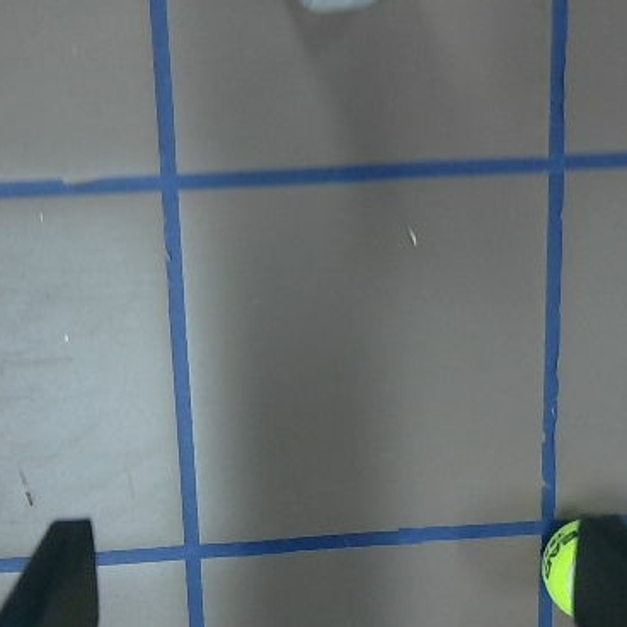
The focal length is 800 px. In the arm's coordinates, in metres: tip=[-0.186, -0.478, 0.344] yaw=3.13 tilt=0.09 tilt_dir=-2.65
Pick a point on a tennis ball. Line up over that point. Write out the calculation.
Tennis ball: at (559, 556)
Where the gripper would land: (262, 315)
Error right in the picture ~ 0.184 m
Error up in the picture ~ -0.155 m
Picture right, in the arm's axes = (cos(yaw), sin(yaw)) = (cos(3.13), sin(3.13)) = (-1.000, 0.012)
Picture up, in the arm's axes = (-sin(yaw), cos(yaw)) = (-0.012, -1.000)
Move = error right * picture right + error up * picture up = 0.184 * (-1.000, 0.012) + (-0.155) * (-0.012, -1.000) = (-0.182, 0.157) m
New position = tip + move = (-0.186, -0.478) + (-0.182, 0.157) = (-0.368, -0.321) m
Distance to move = sqrt((-0.182)**2 + 0.157**2) = 0.240 m
Lined up before the move (within 0.02 m)? 0.240 >= 0.02, so no
